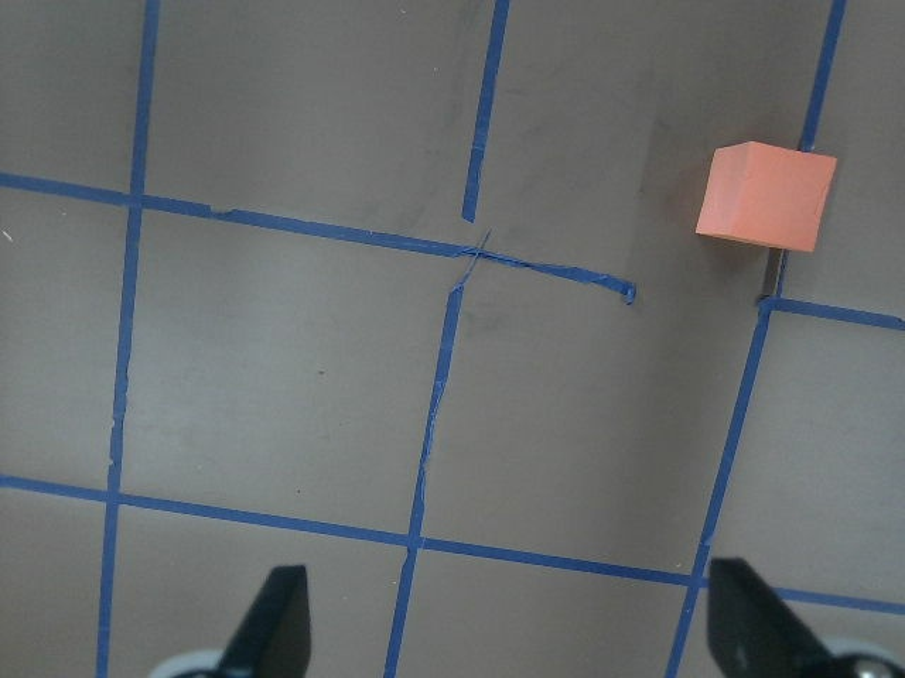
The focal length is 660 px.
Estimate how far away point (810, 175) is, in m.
0.427
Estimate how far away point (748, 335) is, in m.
0.507
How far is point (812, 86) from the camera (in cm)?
47.2
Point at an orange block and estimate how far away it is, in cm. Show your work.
Pixel: (765, 198)
Edges: (707, 184), (823, 206)
Span in the image = sqrt((823 - 707)**2 + (206 - 184)**2) = 118 px
Actual span ~ 7.7 cm
Distance = focal length * actual span / span in the image = 660 * 7.7 / 118 = 43.1 cm
